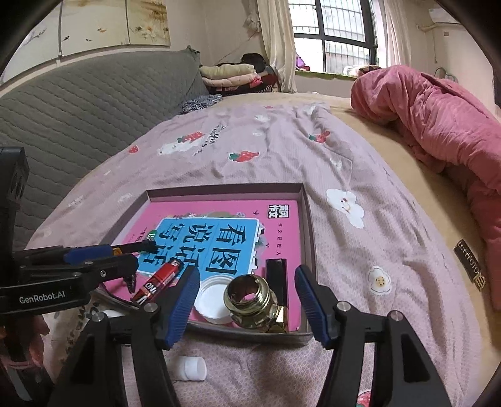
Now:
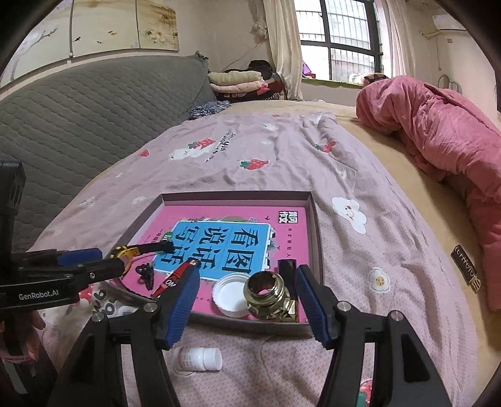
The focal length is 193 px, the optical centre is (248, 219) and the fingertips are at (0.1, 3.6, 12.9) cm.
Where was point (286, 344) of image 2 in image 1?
[275, 354]
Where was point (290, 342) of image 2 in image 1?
[279, 352]
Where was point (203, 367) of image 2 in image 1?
[185, 377]
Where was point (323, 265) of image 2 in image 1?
[316, 265]
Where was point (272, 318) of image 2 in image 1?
[258, 327]
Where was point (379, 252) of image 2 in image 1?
[378, 249]
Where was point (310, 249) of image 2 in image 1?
[302, 246]
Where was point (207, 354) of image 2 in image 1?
[189, 363]
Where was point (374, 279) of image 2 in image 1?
[374, 279]
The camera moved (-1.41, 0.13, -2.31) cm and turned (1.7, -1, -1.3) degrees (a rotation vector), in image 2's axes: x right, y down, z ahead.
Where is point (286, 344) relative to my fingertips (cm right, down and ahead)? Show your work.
In image 1: (275, 354)
Lens distortion: too large to triangulate
Depth by eye ≈ 15.8 cm
Right of the camera ≈ 3.8 cm
Down from the camera ≈ 12.4 cm
From the fingertips = (right, down, depth) - fingertips = (3.8, 12.4, 15.8) - (0.1, 3.6, 12.9) = (3.7, 8.8, 2.9) cm
Between the fingers? no
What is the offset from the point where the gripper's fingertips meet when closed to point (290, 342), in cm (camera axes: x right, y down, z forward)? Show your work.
In image 1: (279, 352)
Lens distortion: too large to triangulate
Depth by eye ≈ 15.9 cm
Right of the camera ≈ 4.2 cm
Down from the camera ≈ 12.3 cm
From the fingertips = (right, down, depth) - fingertips = (4.2, 12.3, 15.9) - (0.1, 3.6, 12.9) = (4.1, 8.7, 3.0) cm
Between the fingers? no
